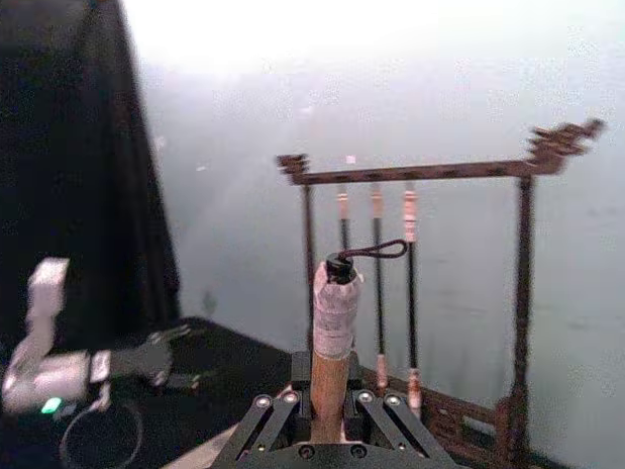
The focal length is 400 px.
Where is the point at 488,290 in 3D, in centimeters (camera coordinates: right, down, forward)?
(21.4, 6.8, 48.5)

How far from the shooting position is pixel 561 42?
389 millimetres

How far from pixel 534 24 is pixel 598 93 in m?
0.094

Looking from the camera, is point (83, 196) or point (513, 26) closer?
point (513, 26)

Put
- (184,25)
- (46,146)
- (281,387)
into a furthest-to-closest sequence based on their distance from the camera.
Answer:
(46,146)
(184,25)
(281,387)

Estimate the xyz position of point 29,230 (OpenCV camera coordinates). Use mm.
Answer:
(-654, -8, 902)

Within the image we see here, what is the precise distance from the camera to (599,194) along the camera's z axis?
38.9 centimetres

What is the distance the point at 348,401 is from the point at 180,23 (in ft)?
3.060

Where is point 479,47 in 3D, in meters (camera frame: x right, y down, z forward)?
(0.185, -0.209, 0.443)

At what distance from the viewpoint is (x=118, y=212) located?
1032 millimetres

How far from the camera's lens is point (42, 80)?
924 millimetres

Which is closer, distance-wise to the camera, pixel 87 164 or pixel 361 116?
pixel 361 116

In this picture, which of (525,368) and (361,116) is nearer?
(525,368)

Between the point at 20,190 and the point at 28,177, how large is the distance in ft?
0.115

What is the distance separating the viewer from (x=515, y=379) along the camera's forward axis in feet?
1.182

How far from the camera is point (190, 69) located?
33.83 inches

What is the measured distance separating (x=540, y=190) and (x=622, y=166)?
7.2 cm

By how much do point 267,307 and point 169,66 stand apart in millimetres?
606

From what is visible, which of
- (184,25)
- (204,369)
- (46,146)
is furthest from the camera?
(46,146)

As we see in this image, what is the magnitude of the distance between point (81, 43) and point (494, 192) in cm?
103.5

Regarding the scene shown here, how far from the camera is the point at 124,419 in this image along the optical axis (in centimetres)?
59.9

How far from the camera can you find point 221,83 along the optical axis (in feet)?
2.587

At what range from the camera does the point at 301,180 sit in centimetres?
49.4
